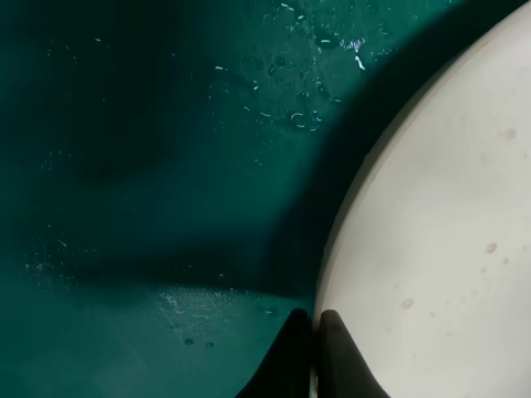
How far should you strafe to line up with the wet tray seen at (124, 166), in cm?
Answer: 4.2 to the left
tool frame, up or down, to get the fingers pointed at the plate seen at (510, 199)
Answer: up
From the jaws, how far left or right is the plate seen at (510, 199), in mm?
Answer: 64 to the right
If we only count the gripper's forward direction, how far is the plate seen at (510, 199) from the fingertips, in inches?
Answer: 1.3
